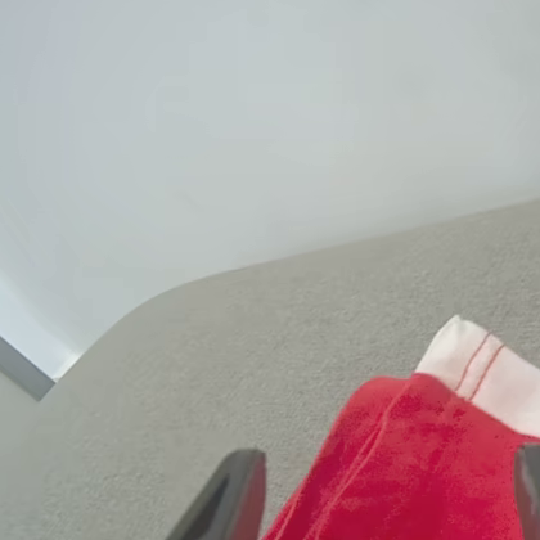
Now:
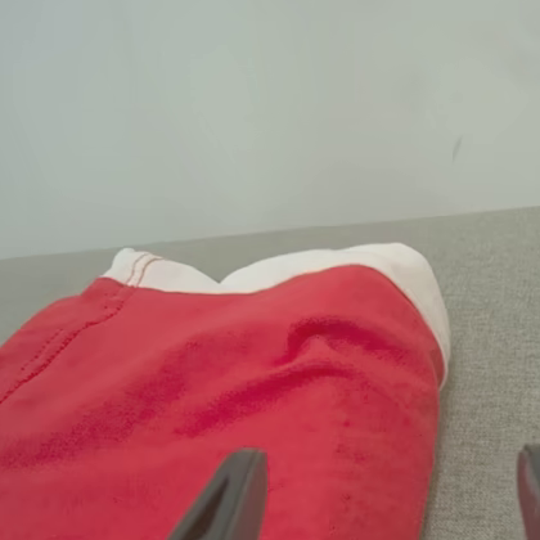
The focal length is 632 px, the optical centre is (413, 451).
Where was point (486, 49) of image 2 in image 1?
out of view
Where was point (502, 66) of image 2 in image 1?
out of view
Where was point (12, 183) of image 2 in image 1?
[269, 220]
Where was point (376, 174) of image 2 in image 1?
out of view
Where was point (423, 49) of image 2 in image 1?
out of view
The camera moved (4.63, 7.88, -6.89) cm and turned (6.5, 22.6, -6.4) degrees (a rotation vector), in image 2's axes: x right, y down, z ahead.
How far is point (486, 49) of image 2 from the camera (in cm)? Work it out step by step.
Match in image 1: out of view, so can't triangulate
Depth by eye ~ 48.8 cm
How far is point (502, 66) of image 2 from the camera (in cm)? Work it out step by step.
Match in image 1: out of view, so can't triangulate
Depth by eye ~ 49.2 cm
